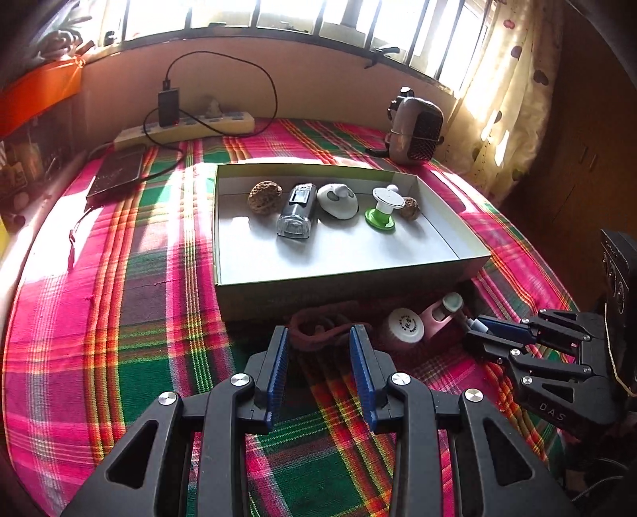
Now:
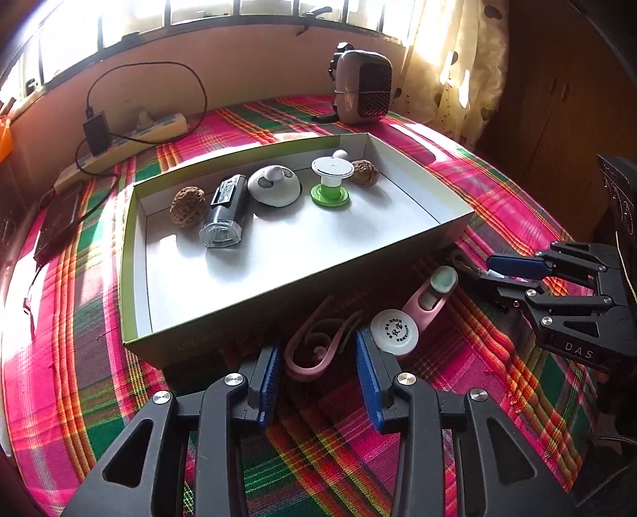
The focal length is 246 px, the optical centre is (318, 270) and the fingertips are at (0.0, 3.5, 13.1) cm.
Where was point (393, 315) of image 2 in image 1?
[406, 312]
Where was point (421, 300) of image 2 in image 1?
[434, 313]
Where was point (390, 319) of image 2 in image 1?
[403, 315]
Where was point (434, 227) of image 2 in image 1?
[456, 260]
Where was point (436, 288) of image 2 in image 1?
[446, 307]
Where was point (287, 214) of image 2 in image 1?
[344, 226]
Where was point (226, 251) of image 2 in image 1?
[294, 242]
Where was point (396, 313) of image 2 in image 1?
[409, 312]
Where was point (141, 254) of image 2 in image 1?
[217, 224]
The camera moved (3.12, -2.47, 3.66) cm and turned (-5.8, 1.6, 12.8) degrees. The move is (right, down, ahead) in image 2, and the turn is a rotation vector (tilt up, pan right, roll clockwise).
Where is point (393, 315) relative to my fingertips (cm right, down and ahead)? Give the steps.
Same point in image 1: (406, 312)
Lens distortion: small
Corrected for the turn = (406, 312) rotated by (5.8, -1.6, -12.8) degrees = (402, 267)
Parallax in y = 267 - 315 = -48 px
Pixels from centre = 267 - 270 = -3 px
Depth = (focal length * move down - pixels from centre * move ahead) / parallax = (246 * (-2.47) - (-3) * 3.66) / (-48) = (-607.62 - (-10.98)) / (-48) = -596.64 / (-48) = 12.4 cm
Right of the camera ~ 3.9 cm
Down from the camera ~ 2.4 cm
From the fingertips = (right, down, depth) - fingertips = (3.9, 2.4, 12.4) - (0.0, 3.5, 13.1) = (3.9, -1.1, -0.7) cm
Between the fingers? maybe
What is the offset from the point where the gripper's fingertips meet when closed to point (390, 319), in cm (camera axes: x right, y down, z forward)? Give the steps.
Same point in image 1: (403, 315)
Lens distortion: small
Corrected for the turn = (403, 315) rotated by (5.8, -1.6, -12.8) degrees = (400, 271)
Parallax in y = 271 - 319 = -48 px
Pixels from centre = 271 - 270 = 1 px
Depth = (focal length * move down - pixels from centre * move ahead) / parallax = (246 * (-2.47) - 1 * 3.66) / (-48) = (-607.62 - 3.66) / (-48) = -611.28 / (-48) = 12.7 cm
Right of the camera ~ 3.9 cm
Down from the camera ~ 2.7 cm
From the fingertips = (right, down, depth) - fingertips = (3.9, 2.7, 12.7) - (0.0, 3.5, 13.1) = (3.9, -0.8, -0.4) cm
Between the fingers? maybe
